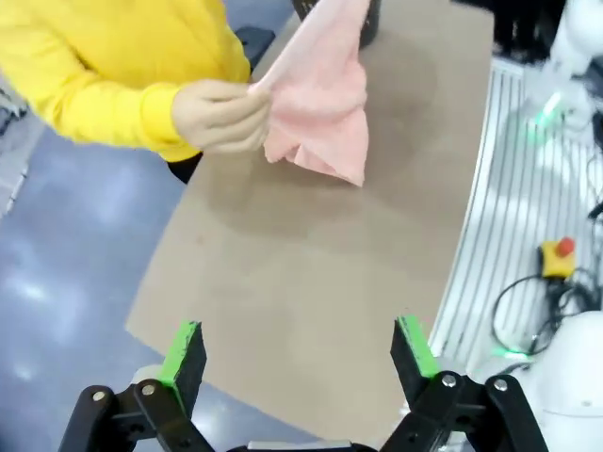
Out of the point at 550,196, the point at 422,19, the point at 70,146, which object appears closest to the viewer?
the point at 550,196

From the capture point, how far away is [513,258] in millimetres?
688

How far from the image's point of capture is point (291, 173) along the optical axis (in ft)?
2.345

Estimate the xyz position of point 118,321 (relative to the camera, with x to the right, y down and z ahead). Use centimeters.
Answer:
(-101.8, 50.3, 167.3)

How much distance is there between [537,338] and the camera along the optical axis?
1.941 ft

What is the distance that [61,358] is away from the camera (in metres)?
1.676

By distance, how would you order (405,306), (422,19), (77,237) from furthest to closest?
(77,237)
(422,19)
(405,306)

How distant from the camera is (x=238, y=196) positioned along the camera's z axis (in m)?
0.725

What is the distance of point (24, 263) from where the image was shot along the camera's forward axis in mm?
2011

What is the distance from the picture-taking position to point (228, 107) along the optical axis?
0.369m

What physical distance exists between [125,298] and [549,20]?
2.775m

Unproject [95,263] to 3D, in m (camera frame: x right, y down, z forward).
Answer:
(-1.262, 0.197, 1.835)

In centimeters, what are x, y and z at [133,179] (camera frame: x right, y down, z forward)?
(-106.1, -32.8, 197.1)

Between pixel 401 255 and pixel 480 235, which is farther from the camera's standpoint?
pixel 480 235

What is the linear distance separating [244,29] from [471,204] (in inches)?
60.91

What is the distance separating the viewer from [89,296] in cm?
177.2

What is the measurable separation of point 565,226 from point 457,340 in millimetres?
409

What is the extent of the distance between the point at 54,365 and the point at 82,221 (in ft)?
3.235

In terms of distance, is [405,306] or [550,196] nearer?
[405,306]

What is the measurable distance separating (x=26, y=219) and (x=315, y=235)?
273.3 cm

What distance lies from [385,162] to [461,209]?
18.1cm

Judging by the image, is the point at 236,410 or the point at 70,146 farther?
the point at 70,146

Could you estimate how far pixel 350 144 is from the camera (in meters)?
0.600
